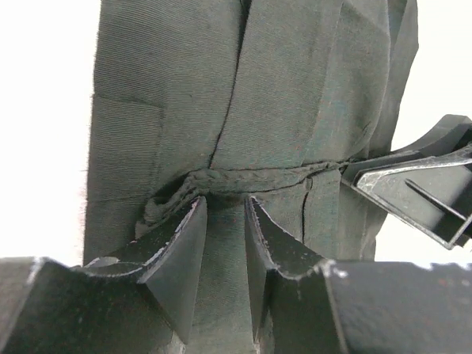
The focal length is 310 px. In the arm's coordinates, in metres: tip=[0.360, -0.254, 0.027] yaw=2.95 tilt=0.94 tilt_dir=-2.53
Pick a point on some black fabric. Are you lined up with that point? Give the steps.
Black fabric: pixel (299, 69)
Going straight down, the gripper lands at: (223, 203)
Offset right in the picture ≈ 0.044 m
Offset up in the picture ≈ 0.063 m
Picture right, in the arm's axes = (cos(yaw), sin(yaw)) = (cos(2.95), sin(2.95)) = (-0.982, 0.190)
Picture up, in the arm's axes = (-sin(yaw), cos(yaw)) = (-0.190, -0.982)
Move = offset right × picture right + offset up × picture up = 0.044 × (-0.982, 0.190) + 0.063 × (-0.190, -0.982) = (-0.055, -0.054) m
Goal = tip + move = (0.360, -0.254) + (-0.055, -0.054) = (0.305, -0.308) m
Length of the move = √((-0.055)² + (-0.054)²) = 0.077 m
Lined up (within 0.02 m)? 0.077 ≥ 0.02, so no
